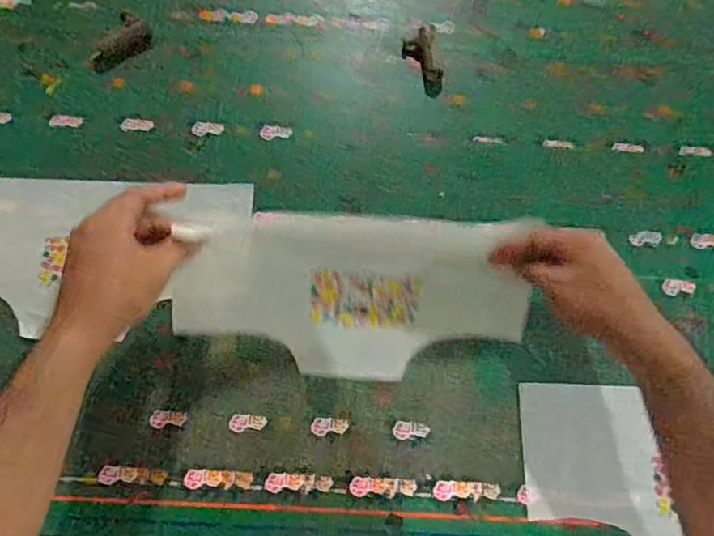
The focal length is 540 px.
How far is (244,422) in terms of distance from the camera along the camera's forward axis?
500 millimetres

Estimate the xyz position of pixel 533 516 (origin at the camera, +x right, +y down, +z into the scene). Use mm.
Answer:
(157, 221, 484)

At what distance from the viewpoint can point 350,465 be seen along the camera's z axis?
493 mm

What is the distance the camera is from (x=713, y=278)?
1.821ft

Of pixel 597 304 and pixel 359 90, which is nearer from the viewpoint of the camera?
pixel 597 304

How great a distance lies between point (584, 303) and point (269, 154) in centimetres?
35.1

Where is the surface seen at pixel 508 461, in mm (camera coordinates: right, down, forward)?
(139, 177, 497)

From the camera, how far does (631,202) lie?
58.5cm

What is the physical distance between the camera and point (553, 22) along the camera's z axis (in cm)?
64.0

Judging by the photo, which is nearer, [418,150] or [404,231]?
[404,231]

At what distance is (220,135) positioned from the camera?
1.931 feet

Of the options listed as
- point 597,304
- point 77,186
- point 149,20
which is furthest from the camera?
point 149,20

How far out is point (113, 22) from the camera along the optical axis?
63.0 cm

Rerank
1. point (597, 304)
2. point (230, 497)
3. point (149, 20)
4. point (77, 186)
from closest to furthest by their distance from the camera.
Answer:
point (597, 304) → point (230, 497) → point (77, 186) → point (149, 20)

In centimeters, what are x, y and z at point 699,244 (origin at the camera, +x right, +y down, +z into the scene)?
(35.7, -2.4, 56.6)

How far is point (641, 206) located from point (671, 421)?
0.929ft

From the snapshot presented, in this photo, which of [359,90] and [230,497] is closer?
[230,497]

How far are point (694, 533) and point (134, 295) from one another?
16.31 inches

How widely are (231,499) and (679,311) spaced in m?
0.472

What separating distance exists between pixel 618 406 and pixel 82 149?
0.605 meters

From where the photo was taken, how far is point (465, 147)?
0.597 metres

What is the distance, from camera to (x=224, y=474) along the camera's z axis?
0.489 metres

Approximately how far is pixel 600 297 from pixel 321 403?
0.260 m
